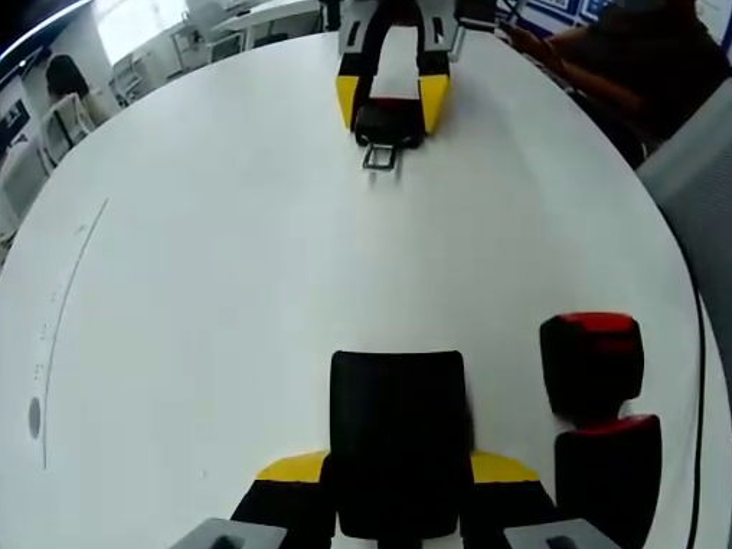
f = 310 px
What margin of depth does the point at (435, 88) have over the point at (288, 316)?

1.4 in.

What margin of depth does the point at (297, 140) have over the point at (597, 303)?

3.9 in.

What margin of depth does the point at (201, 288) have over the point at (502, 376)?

1.7 in.

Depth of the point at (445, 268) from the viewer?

6.3 in.

